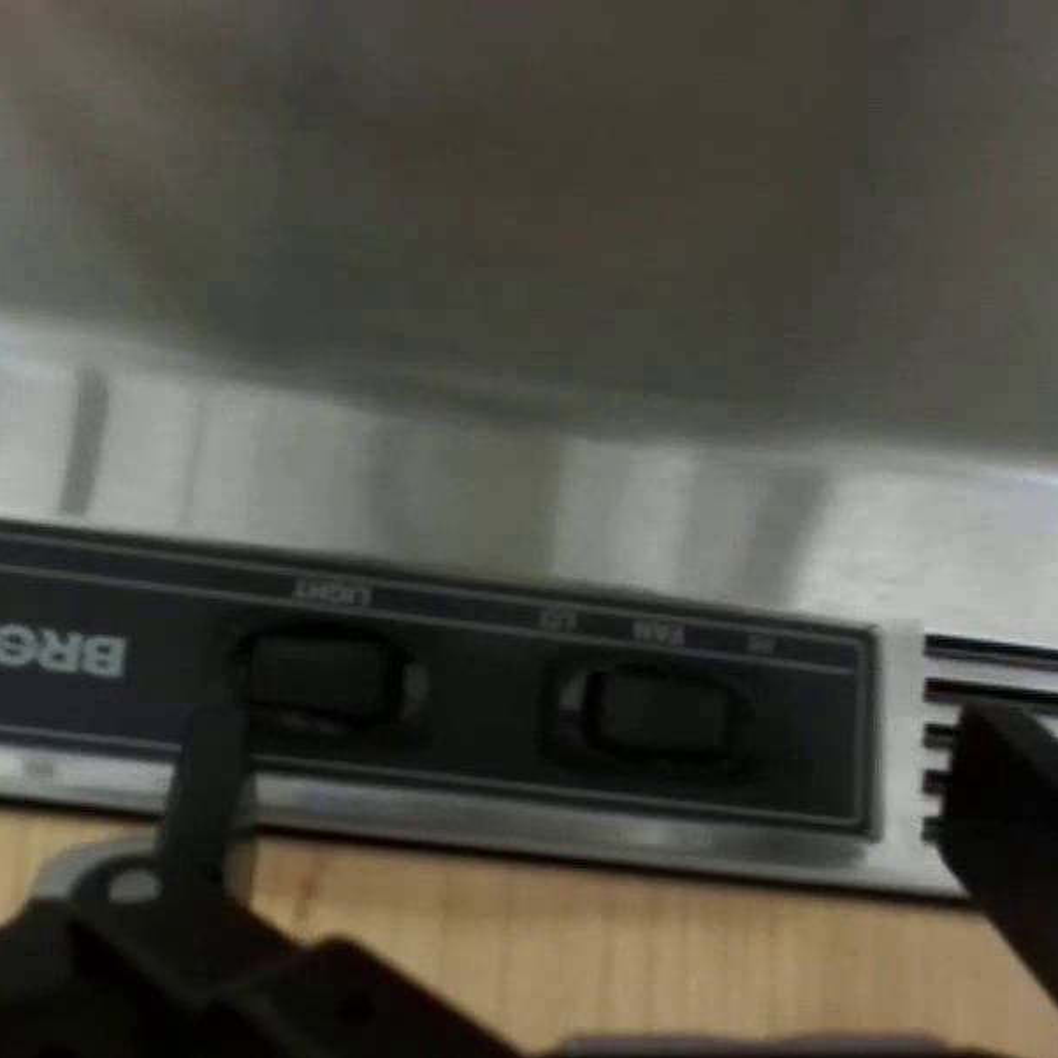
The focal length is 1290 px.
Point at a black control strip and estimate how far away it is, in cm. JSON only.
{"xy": [30, 635], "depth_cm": 17.3}
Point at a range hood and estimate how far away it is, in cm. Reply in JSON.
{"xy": [913, 322], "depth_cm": 16.9}
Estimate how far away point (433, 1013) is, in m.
0.091
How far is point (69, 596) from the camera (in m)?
0.175
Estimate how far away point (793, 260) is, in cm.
16.2
